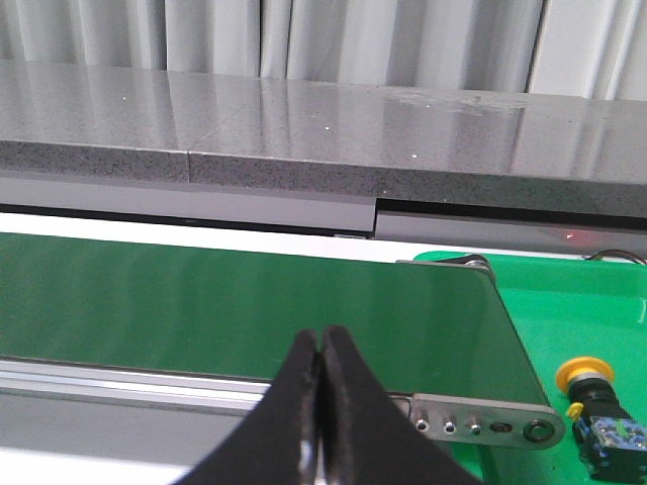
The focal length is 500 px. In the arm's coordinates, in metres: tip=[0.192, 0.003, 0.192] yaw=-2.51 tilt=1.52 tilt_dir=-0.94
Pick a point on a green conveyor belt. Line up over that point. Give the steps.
Green conveyor belt: at (244, 304)
Where the gripper would land: below the picture
Offset right in the picture: about -0.058 m
Offset up in the picture: about 0.199 m
Picture right, in the arm's axes = (cos(yaw), sin(yaw)) = (cos(-2.51), sin(-2.51)) = (-0.807, -0.590)
Picture up, in the arm's axes = (-sin(yaw), cos(yaw)) = (0.590, -0.807)
Move = offset right * picture right + offset up * picture up = -0.058 * (-0.807, -0.590) + 0.199 * (0.590, -0.807) = (0.164, -0.126) m
Goal = tip + move = (0.192, 0.003) + (0.164, -0.126) = (0.356, -0.123) m
Length of the move = sqrt(0.164^2 + (-0.126)^2) = 0.207 m
Lined up before moving (within 0.02 m)? 0.207 >= 0.02, so no
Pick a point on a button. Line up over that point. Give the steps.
Button: at (599, 404)
Where the gripper would land: below the picture
Offset right in the picture: about 0.175 m
Offset up in the picture: about 0.159 m
Picture right, in the arm's axes = (cos(yaw), sin(yaw)) = (cos(-2.51), sin(-2.51)) = (-0.807, -0.590)
Picture up, in the arm's axes = (-sin(yaw), cos(yaw)) = (0.590, -0.807)
Move = offset right * picture right + offset up * picture up = 0.175 * (-0.807, -0.590) + 0.159 * (0.590, -0.807) = (-0.047, -0.232) m
Goal = tip + move = (0.192, 0.003) + (-0.047, -0.232) = (0.145, -0.229) m
Length of the move = sqrt((-0.047)^2 + (-0.232)^2) = 0.237 m
Lined up before moving (within 0.02 m)? 0.237 >= 0.02, so no
